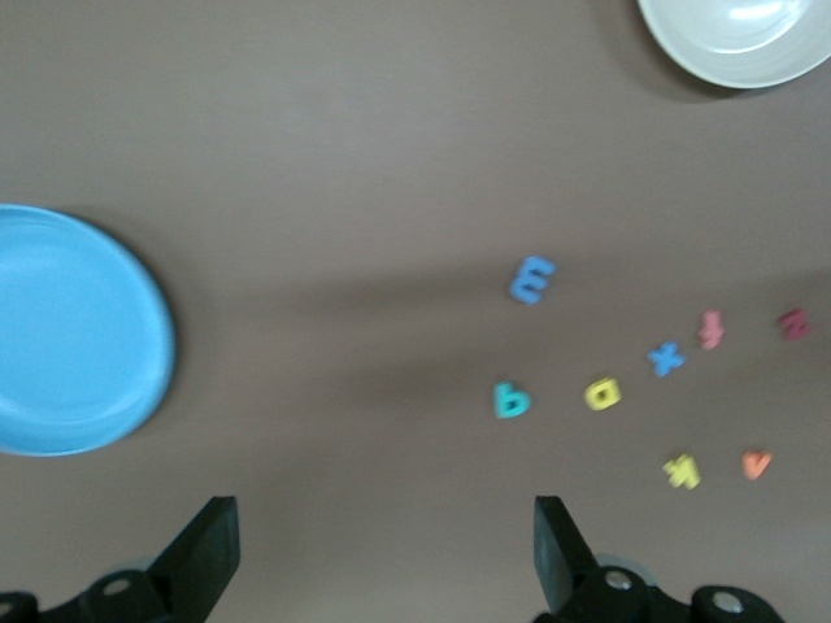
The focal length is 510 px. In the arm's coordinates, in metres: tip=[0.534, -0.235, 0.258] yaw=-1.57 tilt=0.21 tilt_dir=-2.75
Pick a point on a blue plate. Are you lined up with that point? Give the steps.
Blue plate: at (85, 317)
Spot straight below the gripper: (381, 304)
Gap right in the picture: about -0.234 m
Gap up in the picture: about 0.002 m
Picture right, in the arm's axes = (cos(yaw), sin(yaw)) = (cos(-1.57), sin(-1.57)) = (0.001, -1.000)
Picture up, in the arm's axes = (-sin(yaw), cos(yaw)) = (1.000, 0.001)
Move = gap right * picture right + gap up * picture up = -0.234 * (0.001, -1.000) + 0.002 * (1.000, 0.001) = (0.002, 0.234) m
New position = tip + move = (0.534, -0.235) + (0.002, 0.234) = (0.536, -0.001) m
Distance to move = sqrt(0.002^2 + 0.234^2) = 0.234 m
Lined up (within 0.02 m)? 0.234 >= 0.02, so no
